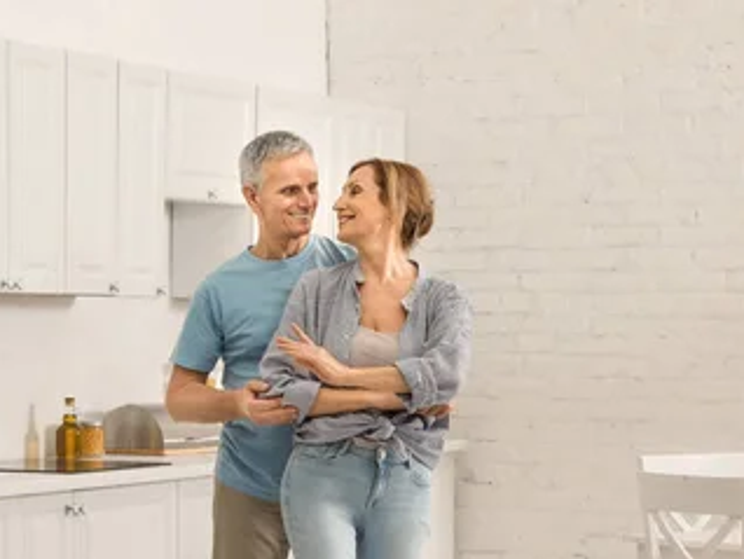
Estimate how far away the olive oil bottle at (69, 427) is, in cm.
693.8
